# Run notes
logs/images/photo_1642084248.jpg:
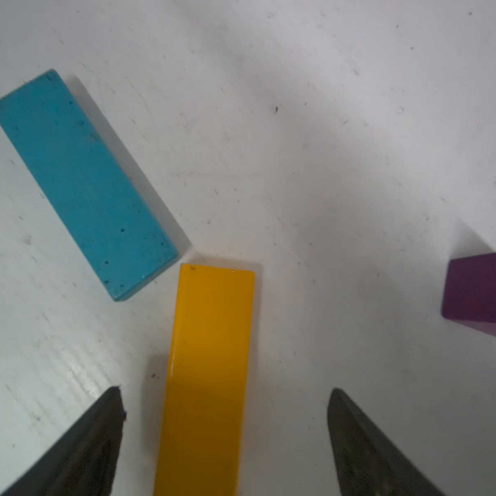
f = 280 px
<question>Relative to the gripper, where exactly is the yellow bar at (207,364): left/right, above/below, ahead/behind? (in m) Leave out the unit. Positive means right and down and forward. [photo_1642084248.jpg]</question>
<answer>[-0.005, -0.007, +0.010]</answer>
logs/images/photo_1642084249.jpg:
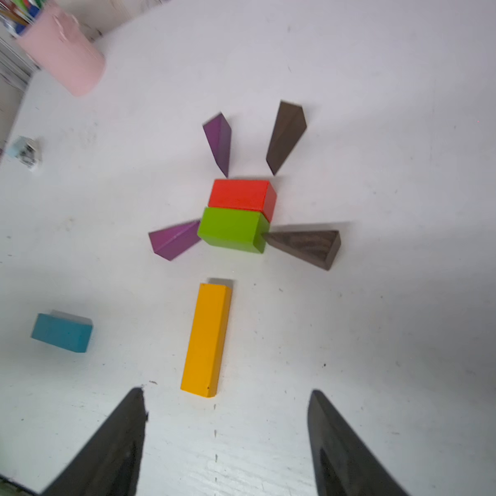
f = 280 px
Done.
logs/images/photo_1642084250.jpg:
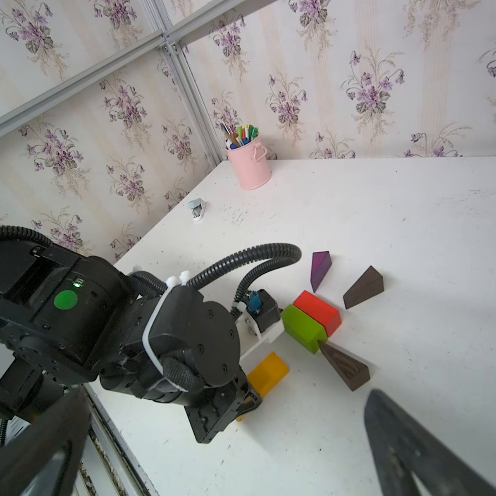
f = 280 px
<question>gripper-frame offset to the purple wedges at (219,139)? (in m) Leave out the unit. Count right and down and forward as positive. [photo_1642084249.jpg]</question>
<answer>[-0.003, -0.049, +0.262]</answer>
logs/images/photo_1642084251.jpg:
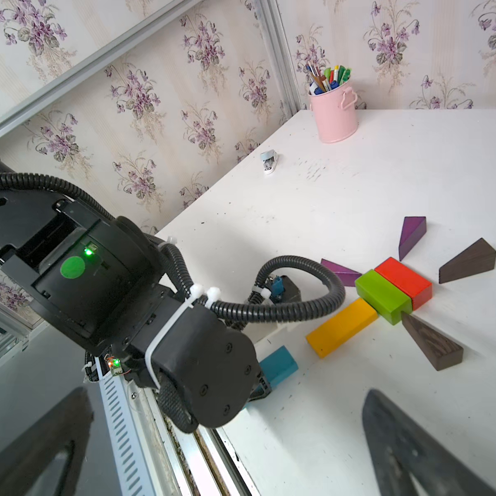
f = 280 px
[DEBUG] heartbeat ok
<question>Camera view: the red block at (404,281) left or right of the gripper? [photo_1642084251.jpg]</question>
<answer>right</answer>
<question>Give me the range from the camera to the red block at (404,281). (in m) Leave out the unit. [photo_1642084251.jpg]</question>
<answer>0.347</answer>
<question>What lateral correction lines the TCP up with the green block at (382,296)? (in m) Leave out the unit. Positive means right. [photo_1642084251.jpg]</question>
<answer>+0.200</answer>
